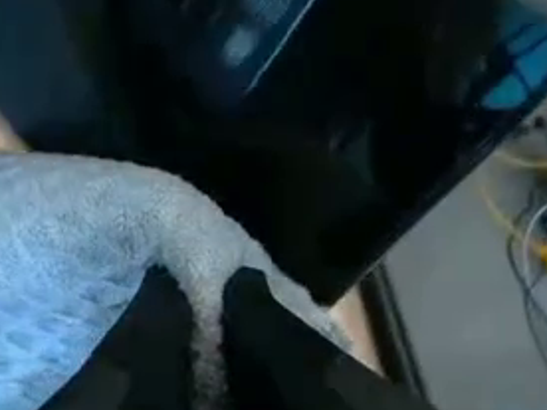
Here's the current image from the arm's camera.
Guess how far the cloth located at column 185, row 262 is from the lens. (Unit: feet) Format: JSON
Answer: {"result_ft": 0.3}
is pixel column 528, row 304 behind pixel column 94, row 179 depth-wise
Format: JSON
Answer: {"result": true}
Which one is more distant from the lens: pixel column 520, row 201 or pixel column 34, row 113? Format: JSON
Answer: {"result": "pixel column 520, row 201"}
